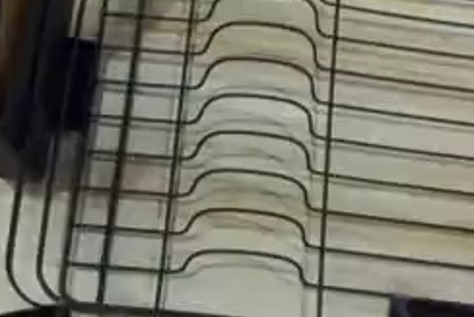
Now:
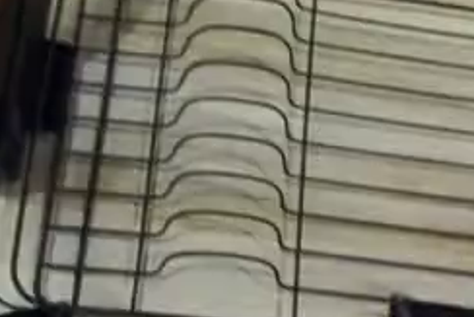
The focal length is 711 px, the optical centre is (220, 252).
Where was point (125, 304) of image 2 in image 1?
[149, 302]
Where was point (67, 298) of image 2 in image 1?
[92, 296]
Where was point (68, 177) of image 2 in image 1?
[93, 176]
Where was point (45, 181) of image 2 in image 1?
[70, 180]
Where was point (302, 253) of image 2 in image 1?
[326, 251]
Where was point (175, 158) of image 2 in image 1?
[199, 156]
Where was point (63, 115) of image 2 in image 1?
[87, 113]
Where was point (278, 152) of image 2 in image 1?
[302, 149]
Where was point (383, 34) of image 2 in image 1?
[409, 28]
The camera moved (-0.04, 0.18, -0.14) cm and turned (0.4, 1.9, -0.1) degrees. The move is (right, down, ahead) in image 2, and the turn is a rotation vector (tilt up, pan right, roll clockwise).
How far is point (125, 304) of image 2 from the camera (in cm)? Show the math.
Match in image 1: (149, 302)
Lens distortion: small
Corrected for the turn = (149, 302) rotated by (-0.4, -1.9, 0.1) degrees = (125, 307)
Parallax in y = 307 - 304 = 3 px, too small to triangulate
Depth by eye ≈ 48.9 cm
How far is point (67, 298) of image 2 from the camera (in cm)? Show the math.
Match in image 1: (92, 296)
Lens distortion: small
Corrected for the turn = (92, 296) rotated by (-0.4, -1.9, 0.1) degrees = (67, 301)
Parallax in y = 301 - 298 = 3 px, too small to triangulate
Depth by eye ≈ 48.5 cm
